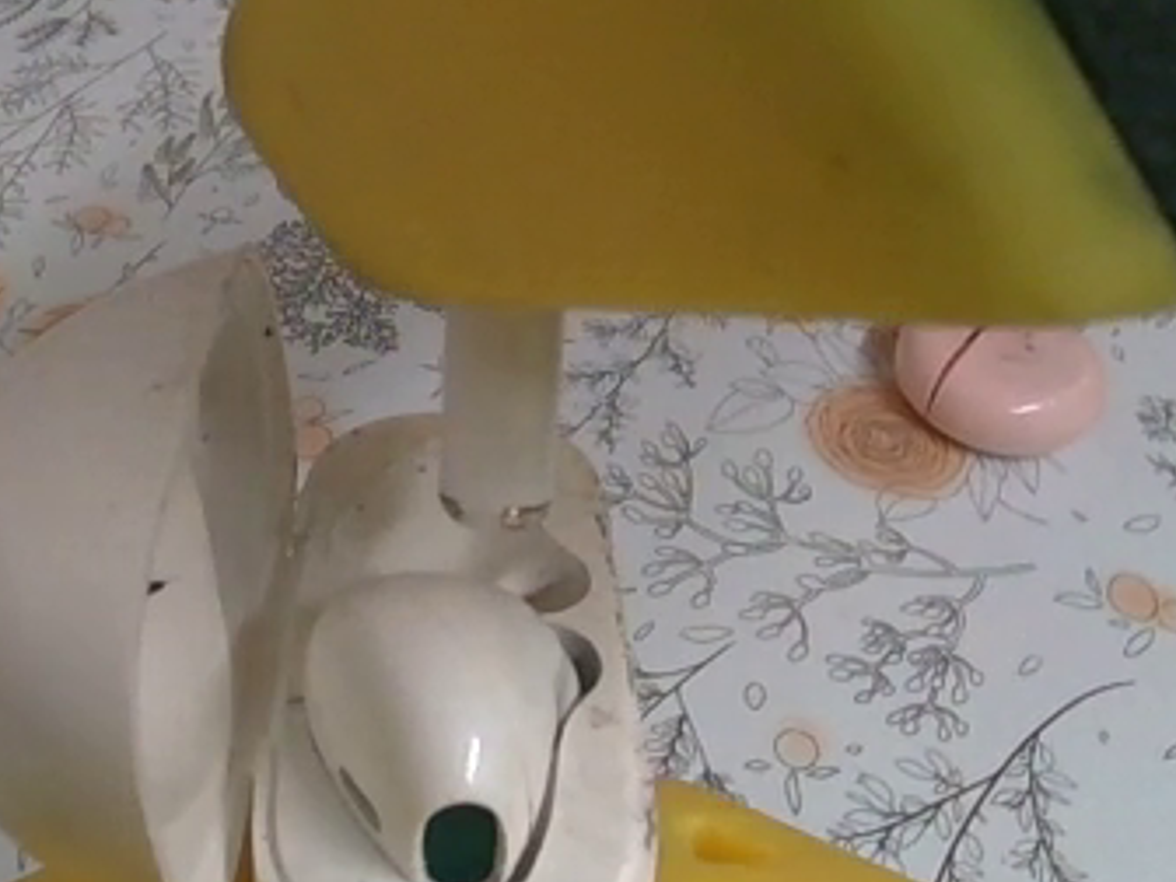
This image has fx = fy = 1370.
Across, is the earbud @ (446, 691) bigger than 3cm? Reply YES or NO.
NO
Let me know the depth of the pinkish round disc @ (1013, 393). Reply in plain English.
About 33cm from the camera.
